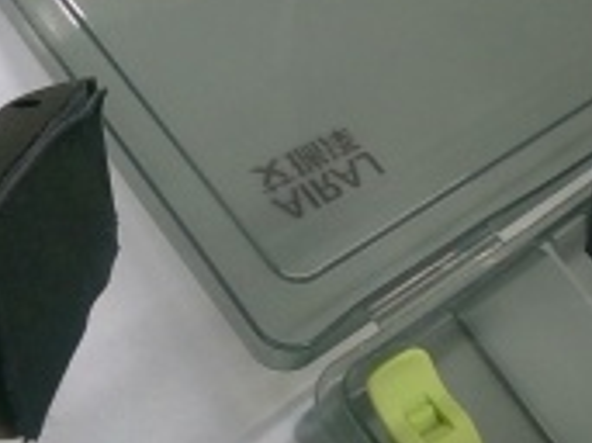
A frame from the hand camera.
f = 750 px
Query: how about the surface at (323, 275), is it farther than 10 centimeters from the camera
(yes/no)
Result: Yes.
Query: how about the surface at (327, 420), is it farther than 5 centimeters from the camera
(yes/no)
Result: Yes.
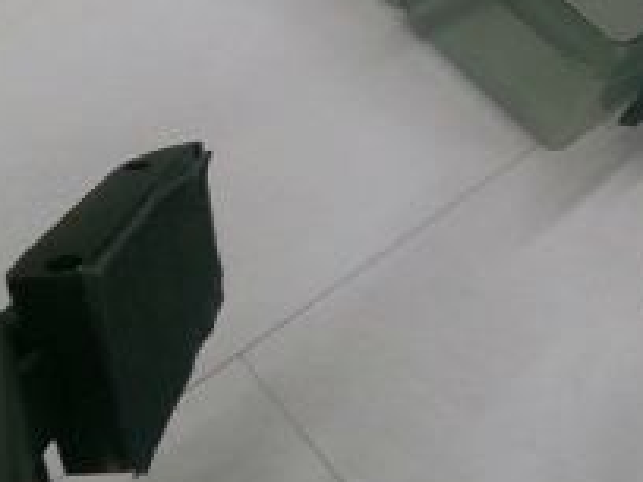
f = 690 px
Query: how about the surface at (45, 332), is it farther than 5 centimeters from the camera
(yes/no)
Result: Yes.
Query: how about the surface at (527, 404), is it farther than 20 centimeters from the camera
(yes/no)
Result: No.
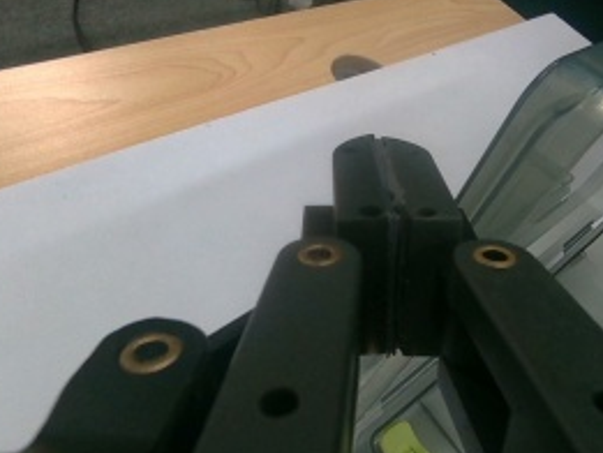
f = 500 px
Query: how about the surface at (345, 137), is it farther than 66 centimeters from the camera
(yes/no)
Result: No.
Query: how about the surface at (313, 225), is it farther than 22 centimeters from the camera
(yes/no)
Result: No.
